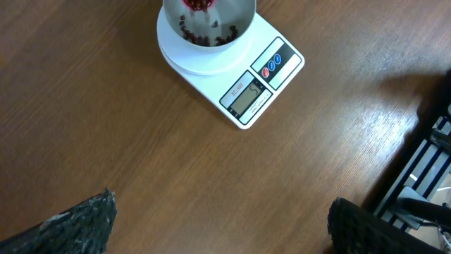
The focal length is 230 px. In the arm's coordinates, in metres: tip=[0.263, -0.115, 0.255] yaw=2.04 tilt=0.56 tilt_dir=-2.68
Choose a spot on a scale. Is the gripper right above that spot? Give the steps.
Scale: pixel (240, 76)
Going straight down, the gripper lands at: (223, 167)
Gap right in the image ≈ 0.024 m
Gap up in the image ≈ 0.138 m
Image right, in the arm's axes = (cos(yaw), sin(yaw)) = (cos(2.04), sin(2.04)) = (-0.452, 0.892)
Image up, in the arm's axes = (-sin(yaw), cos(yaw)) = (-0.892, -0.452)
Move = gap right × image right + gap up × image up = 0.024 × (-0.452, 0.892) + 0.138 × (-0.892, -0.452) = (-0.134, -0.041) m
New position = tip + move = (0.263, -0.115) + (-0.134, -0.041) = (0.129, -0.156) m
Length of the move = √((-0.134)² + (-0.041)²) = 0.140 m
Lined up (within 0.02 m)? 0.140 ≥ 0.02, so no
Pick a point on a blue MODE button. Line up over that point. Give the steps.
Blue MODE button: pixel (277, 59)
Going straight down, the gripper lands at: (223, 167)
Gap right in the image ≈ 0.083 m
Gap up in the image ≈ 0.168 m
Image right, in the arm's axes = (cos(yaw), sin(yaw)) = (cos(2.04), sin(2.04)) = (-0.452, 0.892)
Image up, in the arm's axes = (-sin(yaw), cos(yaw)) = (-0.892, -0.452)
Move = gap right × image right + gap up × image up = 0.083 × (-0.452, 0.892) + 0.168 × (-0.892, -0.452) = (-0.187, -0.002) m
New position = tip + move = (0.263, -0.115) + (-0.187, -0.002) = (0.076, -0.117) m
Length of the move = √((-0.187)² + (-0.002)²) = 0.187 m
Lined up to begin with (within 0.02 m)? 0.187 ≥ 0.02, so no
